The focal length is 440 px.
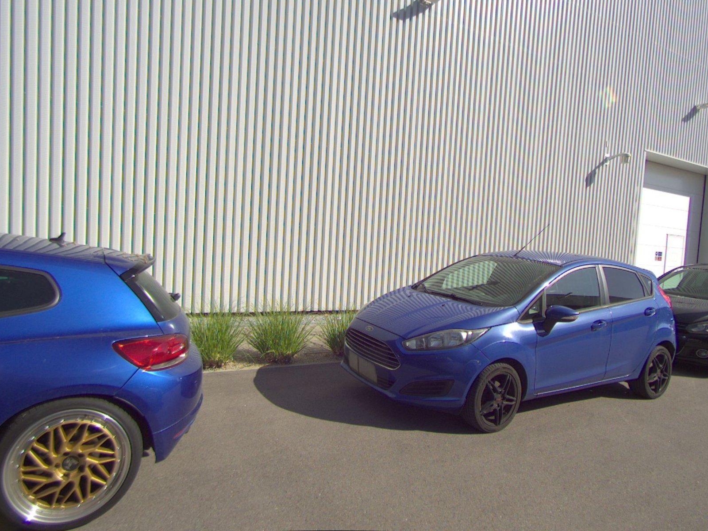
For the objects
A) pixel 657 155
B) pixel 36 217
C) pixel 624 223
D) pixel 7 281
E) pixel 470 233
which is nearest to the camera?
pixel 7 281

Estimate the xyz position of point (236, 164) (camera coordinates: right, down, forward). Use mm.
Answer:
(-1916, -1572, 7019)

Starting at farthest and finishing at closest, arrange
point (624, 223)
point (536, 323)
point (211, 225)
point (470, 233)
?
point (624, 223) > point (470, 233) > point (211, 225) > point (536, 323)

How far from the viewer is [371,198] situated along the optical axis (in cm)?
840

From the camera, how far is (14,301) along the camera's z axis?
1.97m

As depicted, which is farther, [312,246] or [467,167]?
[467,167]

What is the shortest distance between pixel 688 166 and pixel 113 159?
57.7ft

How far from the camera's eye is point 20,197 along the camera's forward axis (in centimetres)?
566

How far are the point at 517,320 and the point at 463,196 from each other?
6.14 meters

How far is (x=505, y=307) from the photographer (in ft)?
12.3

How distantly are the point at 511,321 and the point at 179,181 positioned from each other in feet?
17.1

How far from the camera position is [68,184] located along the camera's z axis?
19.4 ft

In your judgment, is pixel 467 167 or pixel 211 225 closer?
pixel 211 225

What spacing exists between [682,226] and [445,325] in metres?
16.0

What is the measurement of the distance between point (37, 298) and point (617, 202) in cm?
1370

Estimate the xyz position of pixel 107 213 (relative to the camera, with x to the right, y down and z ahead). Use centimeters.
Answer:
(-357, -73, 618)

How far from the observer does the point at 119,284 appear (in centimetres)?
236

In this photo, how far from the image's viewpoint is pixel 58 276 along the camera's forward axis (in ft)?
7.18

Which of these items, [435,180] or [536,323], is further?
[435,180]

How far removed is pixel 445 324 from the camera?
3.59 m

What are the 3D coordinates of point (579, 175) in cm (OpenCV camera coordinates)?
(578, -221, 1144)

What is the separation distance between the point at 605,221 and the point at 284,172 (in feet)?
30.6

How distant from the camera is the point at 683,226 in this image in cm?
1551
